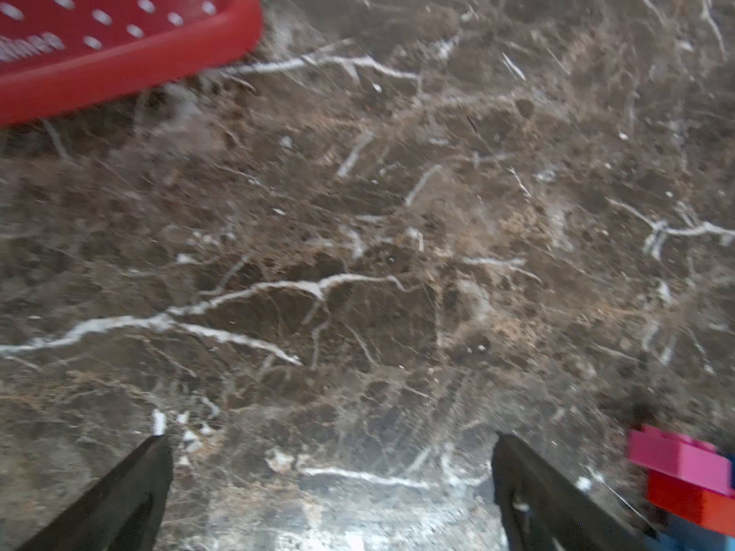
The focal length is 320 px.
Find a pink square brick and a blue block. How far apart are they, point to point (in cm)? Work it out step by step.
Pink square brick: pixel (669, 453), depth ≈ 19.6 cm
Blue block: pixel (707, 539), depth ≈ 19.7 cm
Offset across the image ≈ 5.6 cm
Depth offset = 19.7 - 19.6 = 0.1 cm
Distance = sqrt(offset across the image^2 + depth offset^2) = sqrt(5.6^2 + 0.1^2) = 5.6 cm
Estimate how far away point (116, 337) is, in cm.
20.1
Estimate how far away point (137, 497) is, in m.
0.078
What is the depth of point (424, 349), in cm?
21.8
